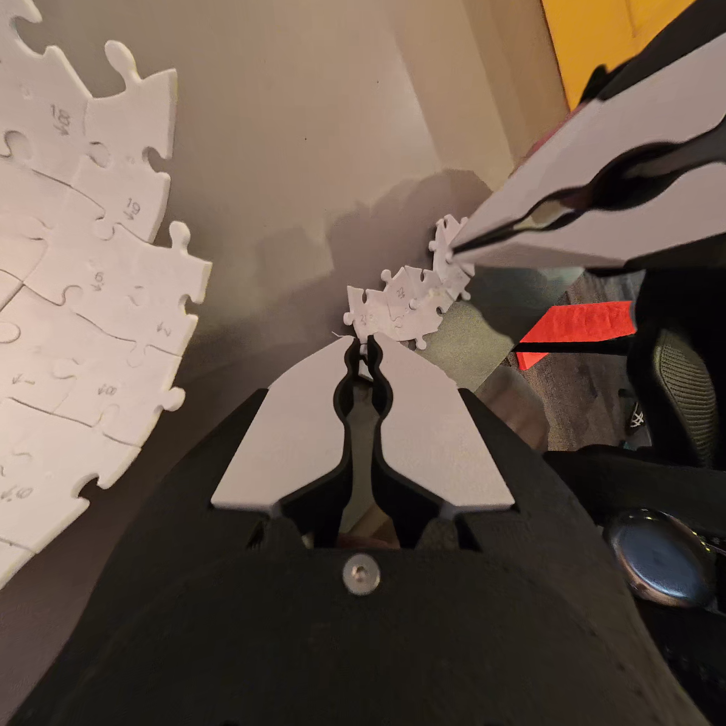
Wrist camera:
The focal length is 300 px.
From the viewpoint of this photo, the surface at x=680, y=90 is ten centimetres away.
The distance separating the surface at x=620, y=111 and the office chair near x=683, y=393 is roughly nineteen centimetres.
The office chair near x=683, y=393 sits twenty centimetres from the camera.
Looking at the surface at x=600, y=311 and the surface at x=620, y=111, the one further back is the surface at x=600, y=311.
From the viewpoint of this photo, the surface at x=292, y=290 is thirteen centimetres away.
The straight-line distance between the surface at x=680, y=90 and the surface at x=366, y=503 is nineteen centimetres.
